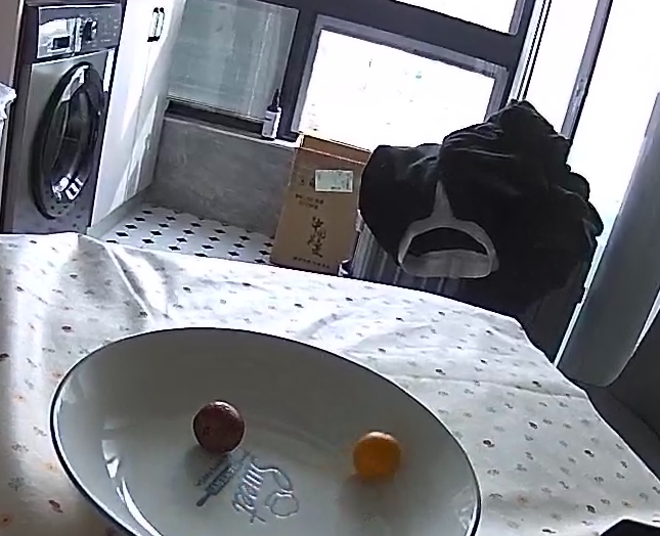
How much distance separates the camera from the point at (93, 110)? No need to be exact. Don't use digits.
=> Two hundred six centimetres.
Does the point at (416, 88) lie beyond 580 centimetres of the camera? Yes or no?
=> No.
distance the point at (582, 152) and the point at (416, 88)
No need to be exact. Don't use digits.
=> One hundred nine centimetres.
